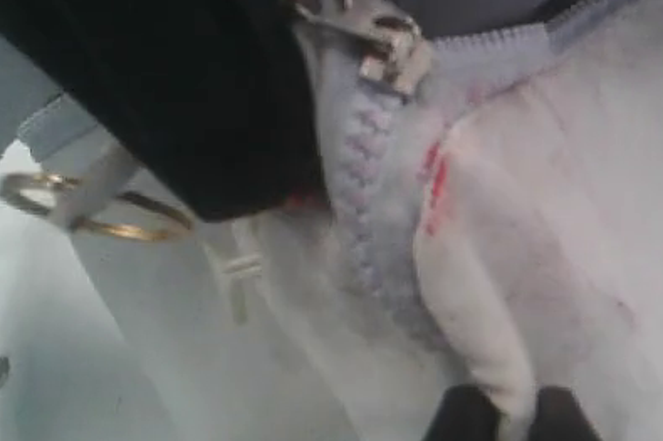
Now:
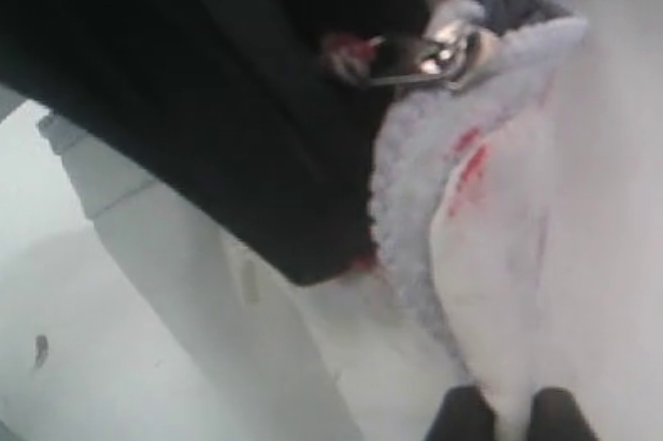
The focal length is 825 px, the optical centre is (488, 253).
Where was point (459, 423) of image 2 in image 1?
on the gripper
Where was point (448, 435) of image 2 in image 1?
on the gripper
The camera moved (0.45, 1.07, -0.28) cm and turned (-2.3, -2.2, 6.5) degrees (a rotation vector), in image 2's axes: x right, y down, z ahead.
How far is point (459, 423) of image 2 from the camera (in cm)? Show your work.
Match in image 1: it moves with the camera, so can't triangulate
Depth: about 10.5 cm
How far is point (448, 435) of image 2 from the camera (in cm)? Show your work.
Match in image 1: it moves with the camera, so can't triangulate
Depth: about 10.3 cm
